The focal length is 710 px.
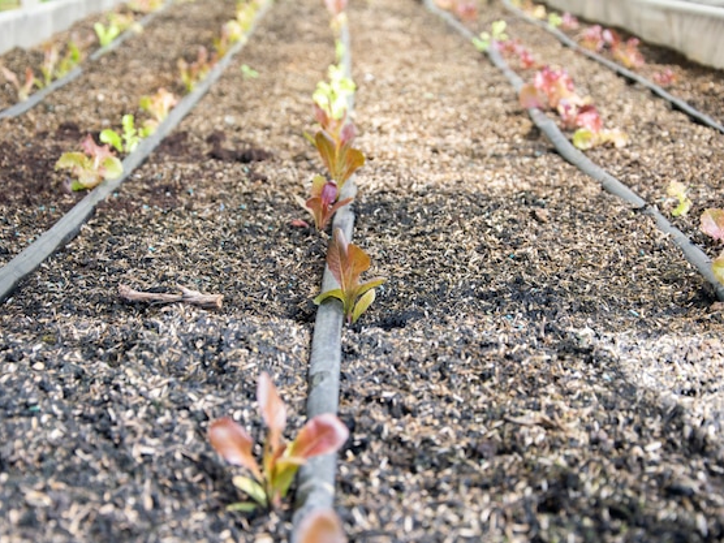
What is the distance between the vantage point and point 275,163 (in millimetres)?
3653

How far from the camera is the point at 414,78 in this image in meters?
5.35

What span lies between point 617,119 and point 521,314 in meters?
2.47

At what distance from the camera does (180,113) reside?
428 centimetres

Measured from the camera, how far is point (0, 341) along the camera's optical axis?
6.84ft

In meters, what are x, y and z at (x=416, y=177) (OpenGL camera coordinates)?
(0.26, 0.45, -3.39)

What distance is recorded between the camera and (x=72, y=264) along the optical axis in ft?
8.54

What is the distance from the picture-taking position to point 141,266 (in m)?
2.59

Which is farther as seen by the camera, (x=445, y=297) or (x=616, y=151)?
(x=616, y=151)

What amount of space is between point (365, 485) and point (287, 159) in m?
2.38

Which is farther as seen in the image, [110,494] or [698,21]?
[698,21]

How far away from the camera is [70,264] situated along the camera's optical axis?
2.60m

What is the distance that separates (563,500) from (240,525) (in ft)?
2.31

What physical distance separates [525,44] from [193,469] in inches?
232

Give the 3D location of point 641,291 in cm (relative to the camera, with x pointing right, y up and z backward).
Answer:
(96, -7, -244)

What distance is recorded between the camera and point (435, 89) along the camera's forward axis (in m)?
5.08

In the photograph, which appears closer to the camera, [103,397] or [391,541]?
[391,541]

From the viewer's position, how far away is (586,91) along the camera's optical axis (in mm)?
4893

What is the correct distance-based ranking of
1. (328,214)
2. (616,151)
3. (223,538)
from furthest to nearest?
1. (616,151)
2. (328,214)
3. (223,538)

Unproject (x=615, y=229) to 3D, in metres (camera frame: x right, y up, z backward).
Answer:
(1.02, 0.17, -2.87)

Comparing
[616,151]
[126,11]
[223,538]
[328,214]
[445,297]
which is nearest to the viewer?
[223,538]

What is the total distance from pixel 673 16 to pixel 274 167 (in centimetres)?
412

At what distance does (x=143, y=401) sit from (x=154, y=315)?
476 millimetres
